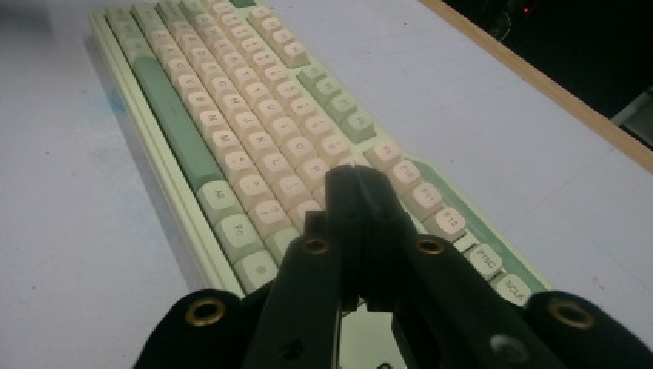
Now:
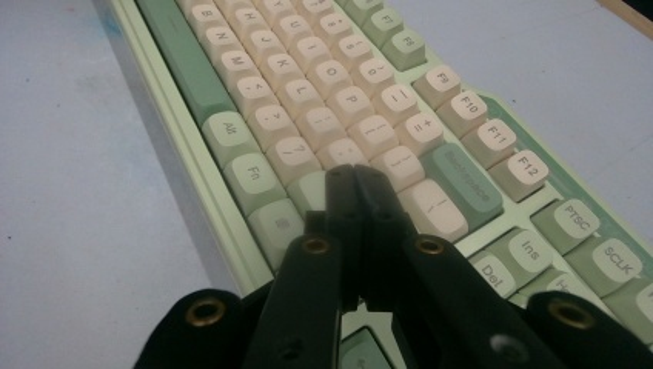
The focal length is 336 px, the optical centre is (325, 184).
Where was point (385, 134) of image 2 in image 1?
hidden
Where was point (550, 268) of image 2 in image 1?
hidden
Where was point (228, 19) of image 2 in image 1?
[217, 103]
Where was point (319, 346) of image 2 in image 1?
on the gripper
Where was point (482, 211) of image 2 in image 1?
hidden
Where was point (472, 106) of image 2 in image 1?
[408, 173]
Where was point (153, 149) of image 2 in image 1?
[153, 210]
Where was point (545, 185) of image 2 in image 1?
[467, 233]
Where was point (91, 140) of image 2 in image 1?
[101, 203]
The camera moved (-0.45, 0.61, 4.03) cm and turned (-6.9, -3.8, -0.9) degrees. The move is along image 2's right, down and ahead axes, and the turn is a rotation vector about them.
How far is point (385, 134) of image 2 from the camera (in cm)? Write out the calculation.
Same point in image 1: hidden, so can't triangulate
Estimated depth ≈ 14.5 cm
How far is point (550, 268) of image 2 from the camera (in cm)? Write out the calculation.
Same point in image 1: hidden, so can't triangulate
Estimated depth ≈ 12.5 cm
